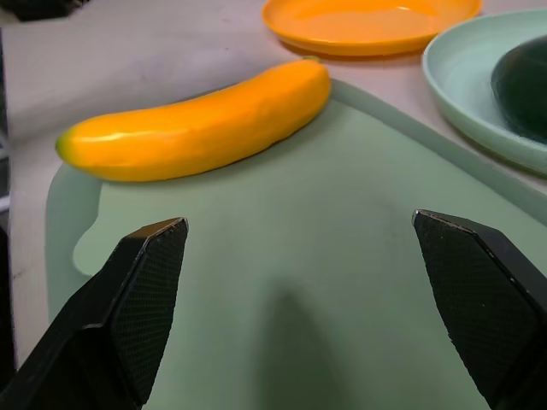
Does the camera see the spot at pixel (255, 197) at a greater distance than the spot at pixel (322, 347)? Answer: yep
how much farther is the spot at pixel (60, 181) compared to the spot at pixel (311, 272)
I need it in mm. Roughly is fine. Answer: The spot at pixel (60, 181) sits 65 mm further back.
Guess how far the spot at pixel (286, 132) is from the lens. I need it in mm. Roughly is fine. Answer: Approximately 189 mm.
Find the real distance, not the image one, between the spot at pixel (447, 129) and the spot at pixel (538, 164). I need it in mm. Roughly is fine. Answer: 55 mm or so.
depth from camera for the spot at pixel (447, 129)
I need it in mm. Roughly is fine. Answer: 197 mm.
Looking at this photo, what's the depth of the spot at pixel (538, 164)? I need it in mm. Roughly is fine. Answer: Depth: 151 mm.
